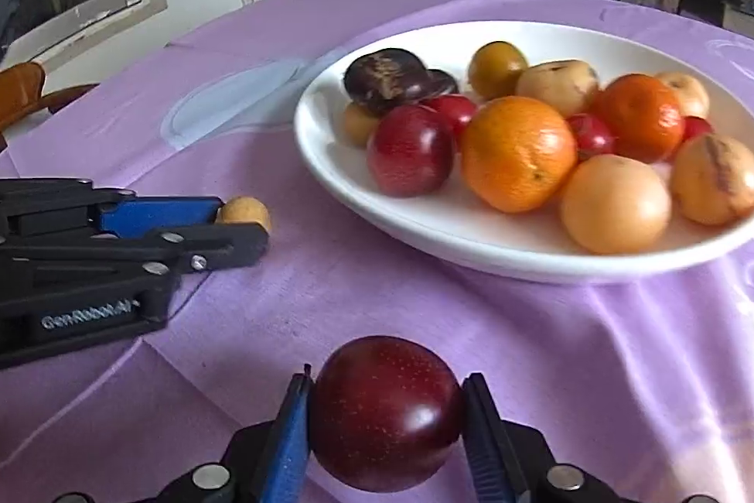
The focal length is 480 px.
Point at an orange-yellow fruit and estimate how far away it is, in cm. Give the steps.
Pixel: (517, 149)
Endpoints: (471, 120), (560, 185)
Size in the image = √((560 - 471)² + (185 - 120)²) = 110 px
Physical size ≈ 4.3 cm
Distance = focal length × physical size / size in the image = 480 × 4.3 / 110 = 18.8 cm
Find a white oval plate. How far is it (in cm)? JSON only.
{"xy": [466, 244], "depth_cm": 14.8}
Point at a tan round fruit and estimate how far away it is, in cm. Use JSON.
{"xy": [612, 205], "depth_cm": 16.1}
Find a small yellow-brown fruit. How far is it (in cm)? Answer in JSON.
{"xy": [243, 209], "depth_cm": 20.1}
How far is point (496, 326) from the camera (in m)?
0.17
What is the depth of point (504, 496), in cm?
7.4
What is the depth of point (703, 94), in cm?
21.7
